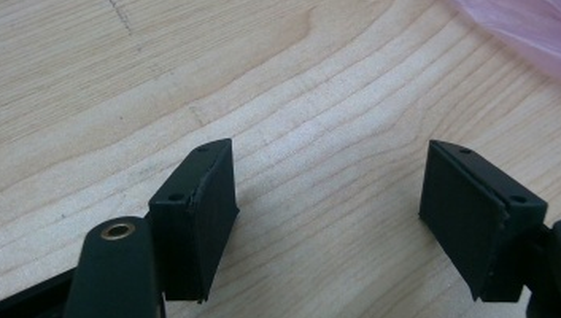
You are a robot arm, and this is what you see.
How far is the surface at (442, 86) away from the surface at (345, 190), in centimetres? 5.7 cm
is the surface at (202, 21) closer than 40 cm to the camera
(Y/N) Y
Give me the depth of the surface at (113, 143). (Unit: centimetres) 11.9 cm
Can you measure the surface at (226, 286) to the surface at (24, 77), in centimetres? 11.2 cm
So how far is the surface at (116, 88) from the surface at (202, 21), in centimetres? 4.5 cm
Camera distance of the surface at (116, 88), in centimetres? 13.1 cm
